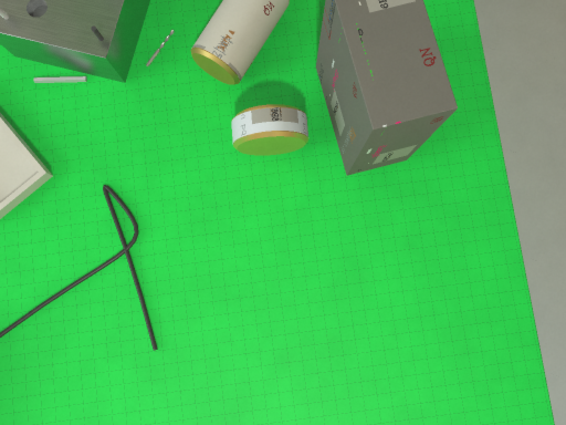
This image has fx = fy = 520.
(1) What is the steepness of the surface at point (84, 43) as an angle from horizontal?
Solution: about 0 deg
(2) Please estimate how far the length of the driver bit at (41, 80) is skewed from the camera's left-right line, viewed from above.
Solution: about 1 deg
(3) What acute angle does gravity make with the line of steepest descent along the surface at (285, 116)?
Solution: about 65 deg
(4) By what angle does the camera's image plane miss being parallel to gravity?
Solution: about 82 deg
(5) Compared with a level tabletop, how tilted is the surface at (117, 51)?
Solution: about 90 deg
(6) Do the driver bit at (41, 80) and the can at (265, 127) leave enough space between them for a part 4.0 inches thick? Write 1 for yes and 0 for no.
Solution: 1
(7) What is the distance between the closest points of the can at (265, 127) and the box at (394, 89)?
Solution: about 1.3 inches
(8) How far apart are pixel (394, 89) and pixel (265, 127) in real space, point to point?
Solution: about 5.9 inches
